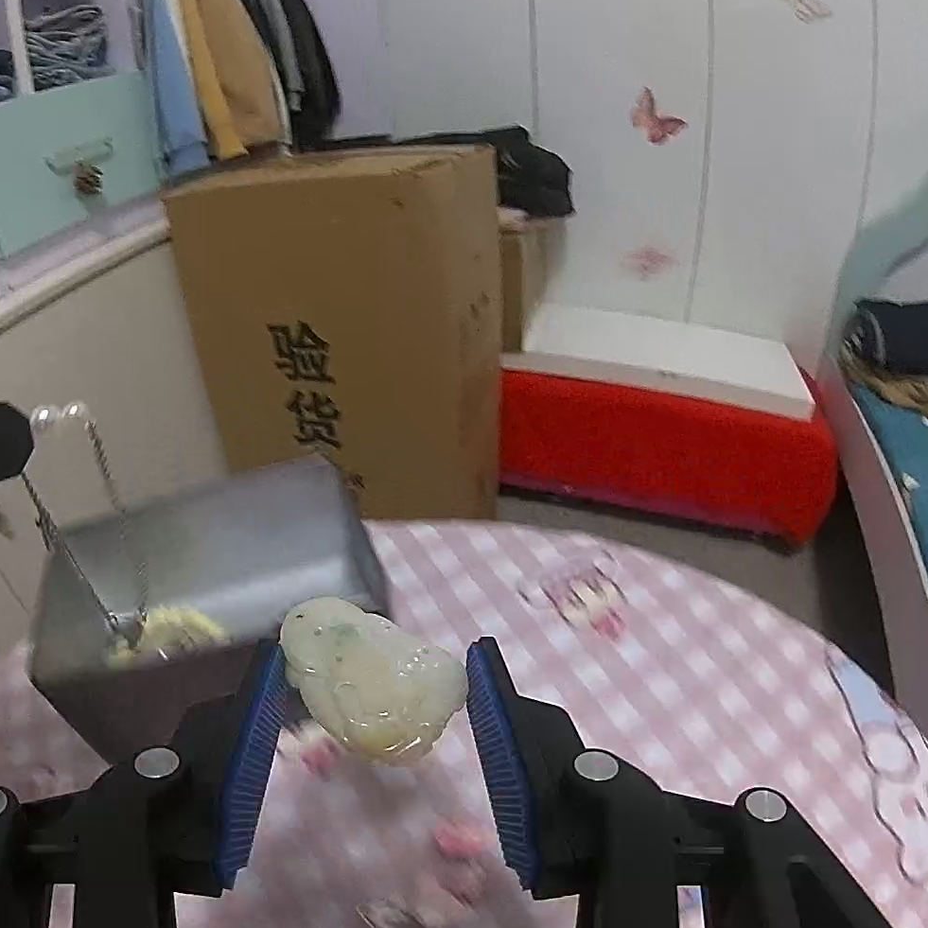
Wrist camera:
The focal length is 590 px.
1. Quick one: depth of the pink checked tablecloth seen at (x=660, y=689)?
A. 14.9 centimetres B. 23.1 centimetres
B
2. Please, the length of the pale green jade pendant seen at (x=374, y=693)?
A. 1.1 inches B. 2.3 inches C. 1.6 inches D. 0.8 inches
C
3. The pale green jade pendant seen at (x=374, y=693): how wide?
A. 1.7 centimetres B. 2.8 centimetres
B
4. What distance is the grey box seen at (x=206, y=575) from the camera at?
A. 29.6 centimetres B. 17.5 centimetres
A
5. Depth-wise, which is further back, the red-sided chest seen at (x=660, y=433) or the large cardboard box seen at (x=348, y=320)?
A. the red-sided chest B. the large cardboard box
A
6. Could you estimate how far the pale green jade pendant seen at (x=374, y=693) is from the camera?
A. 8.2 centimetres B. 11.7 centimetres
B
